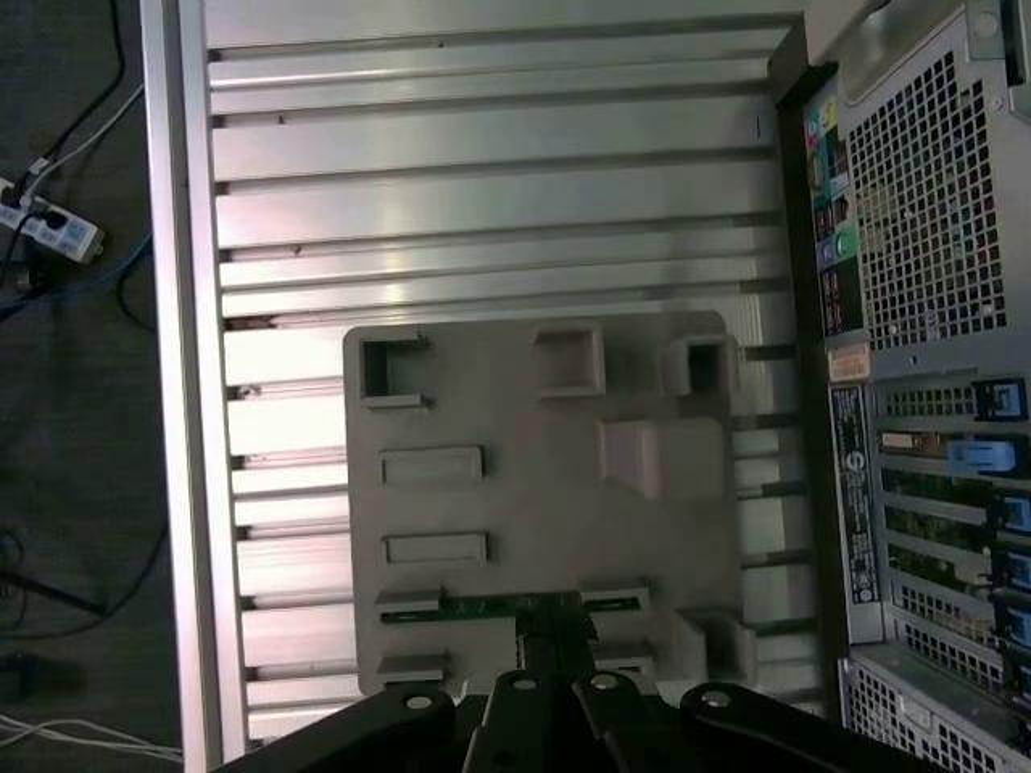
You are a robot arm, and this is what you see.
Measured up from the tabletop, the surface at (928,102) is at 4.5 in.
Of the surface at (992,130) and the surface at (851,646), the surface at (992,130) is higher.
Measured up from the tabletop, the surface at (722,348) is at 1.5 in.
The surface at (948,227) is 4.6 in above the tabletop.
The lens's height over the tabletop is 14.4 in.
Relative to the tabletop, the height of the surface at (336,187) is 0.0 in.
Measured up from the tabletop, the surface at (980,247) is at 5.3 in.
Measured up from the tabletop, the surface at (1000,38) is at 6.0 in.
